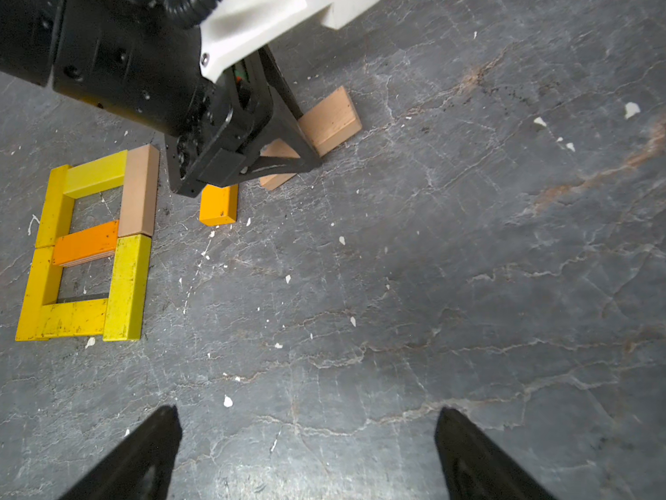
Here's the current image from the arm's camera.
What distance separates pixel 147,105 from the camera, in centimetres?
14.4 cm.

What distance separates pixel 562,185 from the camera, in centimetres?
20.3 cm.

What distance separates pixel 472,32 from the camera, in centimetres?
24.7 cm.

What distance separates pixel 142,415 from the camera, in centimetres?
23.4 cm.

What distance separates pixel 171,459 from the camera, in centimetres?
8.6 cm.

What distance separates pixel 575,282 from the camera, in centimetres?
18.7 cm.

